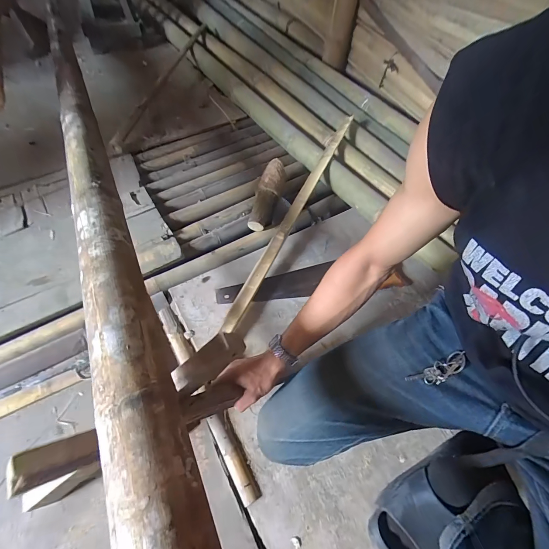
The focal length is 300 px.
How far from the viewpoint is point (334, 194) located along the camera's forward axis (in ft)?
3.381

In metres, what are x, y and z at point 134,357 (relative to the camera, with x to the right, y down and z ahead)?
(-0.164, 0.097, 0.347)

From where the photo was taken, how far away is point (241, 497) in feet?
1.867

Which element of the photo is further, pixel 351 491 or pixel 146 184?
pixel 146 184

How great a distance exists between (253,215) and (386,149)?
579 millimetres

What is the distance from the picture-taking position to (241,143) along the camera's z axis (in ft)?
3.899

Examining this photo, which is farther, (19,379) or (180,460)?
(19,379)

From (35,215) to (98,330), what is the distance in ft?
2.681

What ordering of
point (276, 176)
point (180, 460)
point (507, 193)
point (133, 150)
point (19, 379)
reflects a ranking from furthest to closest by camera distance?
point (133, 150), point (276, 176), point (19, 379), point (180, 460), point (507, 193)

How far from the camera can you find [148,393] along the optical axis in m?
0.321

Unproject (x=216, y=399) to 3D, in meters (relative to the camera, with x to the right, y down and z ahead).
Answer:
(-0.098, 0.211, 0.501)

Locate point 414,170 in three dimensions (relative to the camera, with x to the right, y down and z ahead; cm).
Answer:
(15.1, -11.2, 31.8)

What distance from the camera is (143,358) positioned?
350 millimetres

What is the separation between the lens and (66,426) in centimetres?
62.8

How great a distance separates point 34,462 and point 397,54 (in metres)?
1.613

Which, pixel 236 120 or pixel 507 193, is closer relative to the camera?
pixel 507 193

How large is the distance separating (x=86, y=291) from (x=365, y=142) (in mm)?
1028

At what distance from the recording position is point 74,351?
70.9 cm

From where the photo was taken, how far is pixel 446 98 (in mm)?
252

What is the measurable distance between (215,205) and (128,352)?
72.4 cm

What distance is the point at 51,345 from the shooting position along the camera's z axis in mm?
698

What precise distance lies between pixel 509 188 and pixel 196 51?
1787mm

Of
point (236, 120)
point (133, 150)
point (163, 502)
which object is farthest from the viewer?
point (236, 120)
